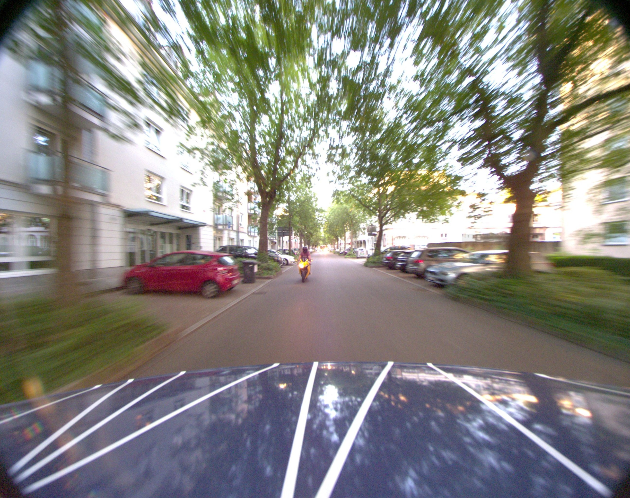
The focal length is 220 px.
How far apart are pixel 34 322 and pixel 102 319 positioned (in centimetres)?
67

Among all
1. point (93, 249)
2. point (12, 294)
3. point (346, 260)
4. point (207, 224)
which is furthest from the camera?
point (346, 260)

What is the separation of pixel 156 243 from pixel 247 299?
1061cm

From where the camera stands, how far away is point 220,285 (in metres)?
6.98

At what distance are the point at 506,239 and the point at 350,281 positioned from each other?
6321 mm

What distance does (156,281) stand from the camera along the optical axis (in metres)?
6.90

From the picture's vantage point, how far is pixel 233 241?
77.8ft

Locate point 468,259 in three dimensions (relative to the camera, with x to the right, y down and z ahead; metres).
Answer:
(6.41, 0.34, 9.34)

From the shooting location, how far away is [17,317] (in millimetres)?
3040

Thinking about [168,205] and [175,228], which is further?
[175,228]

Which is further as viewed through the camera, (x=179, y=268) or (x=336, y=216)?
(x=336, y=216)

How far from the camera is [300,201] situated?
26.2 meters

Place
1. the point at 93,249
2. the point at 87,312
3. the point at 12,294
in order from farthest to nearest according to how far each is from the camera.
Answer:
the point at 93,249 → the point at 12,294 → the point at 87,312

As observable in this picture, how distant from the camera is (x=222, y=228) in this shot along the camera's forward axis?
63.1 ft

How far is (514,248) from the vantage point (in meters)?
5.51

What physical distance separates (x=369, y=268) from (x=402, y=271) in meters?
3.41

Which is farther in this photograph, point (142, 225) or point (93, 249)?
point (142, 225)

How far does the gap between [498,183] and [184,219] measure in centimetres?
1642

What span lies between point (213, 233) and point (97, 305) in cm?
1647

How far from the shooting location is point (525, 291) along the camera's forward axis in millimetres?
5291

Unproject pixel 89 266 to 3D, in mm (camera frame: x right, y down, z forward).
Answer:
(-8990, 596, 8760)

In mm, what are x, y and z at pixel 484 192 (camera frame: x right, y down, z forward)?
(8183, -2844, 10772)

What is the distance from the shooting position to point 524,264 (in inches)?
211
